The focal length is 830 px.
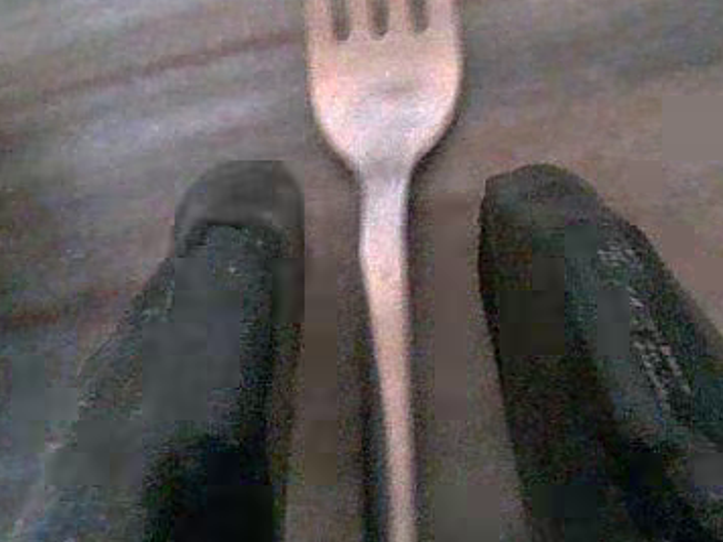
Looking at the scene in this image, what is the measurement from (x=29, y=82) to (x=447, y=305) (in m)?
0.08

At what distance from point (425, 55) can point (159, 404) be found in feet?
0.23

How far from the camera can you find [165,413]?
0.201 feet

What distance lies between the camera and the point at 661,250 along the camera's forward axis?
0.295ft

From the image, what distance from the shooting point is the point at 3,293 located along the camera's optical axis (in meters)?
0.11

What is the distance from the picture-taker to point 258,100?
0.12 metres

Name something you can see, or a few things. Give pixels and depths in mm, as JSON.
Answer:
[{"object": "metal fork", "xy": [384, 90], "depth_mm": 113}]

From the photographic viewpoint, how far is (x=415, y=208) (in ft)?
0.36

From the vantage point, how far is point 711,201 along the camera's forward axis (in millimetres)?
95

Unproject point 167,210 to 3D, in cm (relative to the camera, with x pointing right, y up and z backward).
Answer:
(-2.6, 0.8, -10.7)

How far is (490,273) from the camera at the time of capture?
102 mm

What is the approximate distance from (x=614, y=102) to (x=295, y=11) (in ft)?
0.17

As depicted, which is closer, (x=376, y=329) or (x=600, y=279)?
(x=600, y=279)

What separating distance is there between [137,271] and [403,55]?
4.8cm

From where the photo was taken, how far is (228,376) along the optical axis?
66 mm

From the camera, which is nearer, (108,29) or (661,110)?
(661,110)

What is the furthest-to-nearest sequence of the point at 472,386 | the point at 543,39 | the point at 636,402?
the point at 543,39
the point at 472,386
the point at 636,402

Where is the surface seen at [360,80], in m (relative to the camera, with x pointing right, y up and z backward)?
(0.000, 0.027, -0.114)
